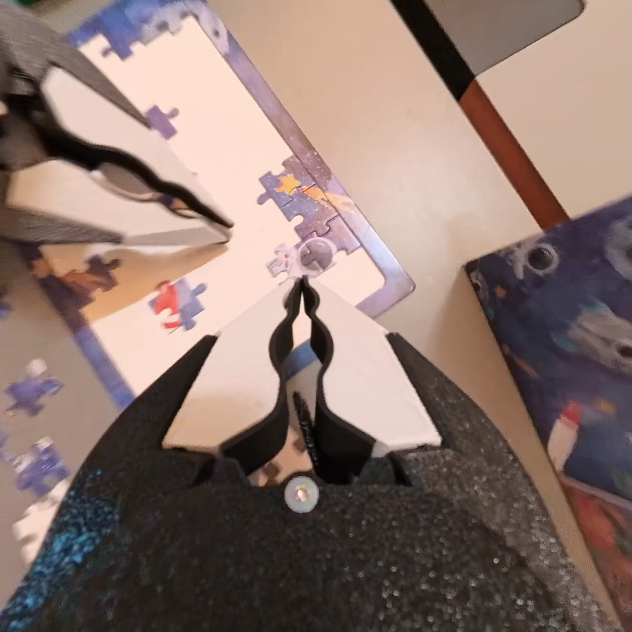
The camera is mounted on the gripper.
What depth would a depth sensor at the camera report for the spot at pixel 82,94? about 123 millimeters
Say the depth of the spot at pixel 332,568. about 44 millimeters
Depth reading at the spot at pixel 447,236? about 203 millimeters
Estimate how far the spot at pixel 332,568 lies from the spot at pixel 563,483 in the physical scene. about 226 millimeters
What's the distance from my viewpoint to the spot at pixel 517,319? about 179 millimeters
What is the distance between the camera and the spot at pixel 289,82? about 205 millimeters
